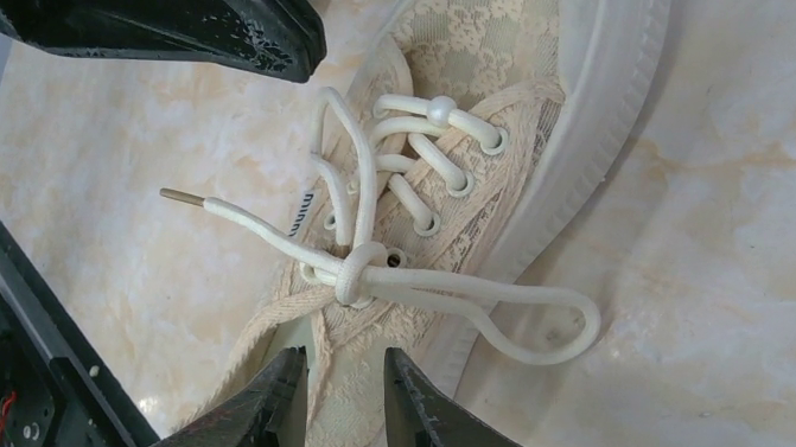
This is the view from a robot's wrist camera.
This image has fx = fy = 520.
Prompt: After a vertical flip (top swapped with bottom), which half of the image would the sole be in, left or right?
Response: right

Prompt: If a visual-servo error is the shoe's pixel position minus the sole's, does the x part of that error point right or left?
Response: left

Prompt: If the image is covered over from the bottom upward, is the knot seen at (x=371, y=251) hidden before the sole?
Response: yes

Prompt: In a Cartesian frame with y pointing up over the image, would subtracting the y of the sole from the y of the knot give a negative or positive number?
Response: negative

